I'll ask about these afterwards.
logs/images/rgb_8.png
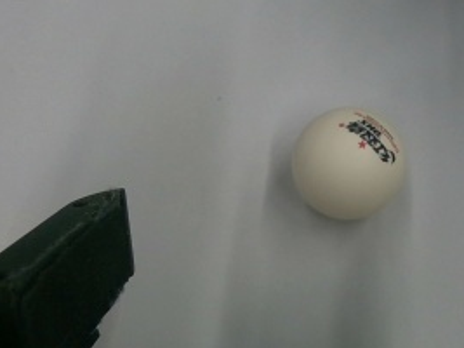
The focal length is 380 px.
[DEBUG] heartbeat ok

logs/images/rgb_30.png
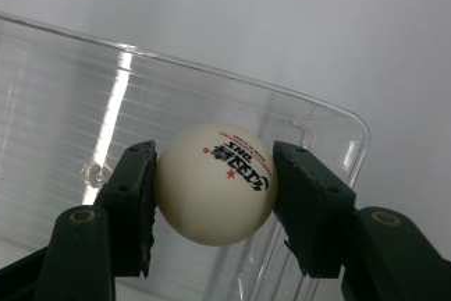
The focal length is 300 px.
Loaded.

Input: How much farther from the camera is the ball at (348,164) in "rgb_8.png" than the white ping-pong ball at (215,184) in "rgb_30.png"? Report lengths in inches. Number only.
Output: 1.9
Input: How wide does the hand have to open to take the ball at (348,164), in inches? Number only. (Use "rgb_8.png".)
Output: 1.5
